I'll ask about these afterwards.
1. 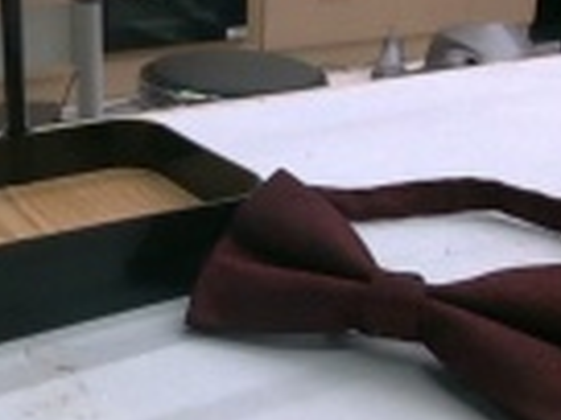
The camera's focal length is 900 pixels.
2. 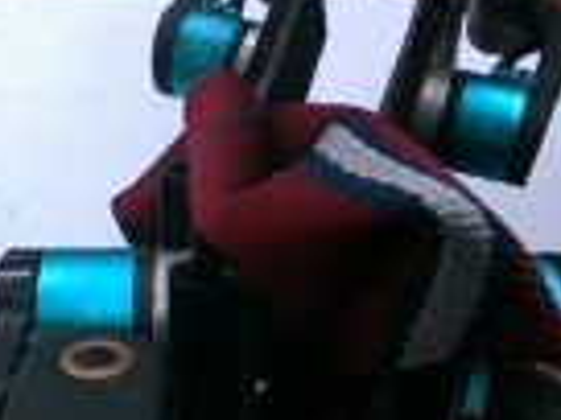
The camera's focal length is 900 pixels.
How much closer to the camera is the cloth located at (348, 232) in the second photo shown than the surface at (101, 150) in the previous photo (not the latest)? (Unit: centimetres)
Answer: 28.0
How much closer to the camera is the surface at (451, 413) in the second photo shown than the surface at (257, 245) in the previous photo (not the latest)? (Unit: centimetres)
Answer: 19.2
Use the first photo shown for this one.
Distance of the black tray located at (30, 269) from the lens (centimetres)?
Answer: 24.8
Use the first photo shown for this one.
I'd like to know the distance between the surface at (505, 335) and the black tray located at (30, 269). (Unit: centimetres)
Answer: 12.8
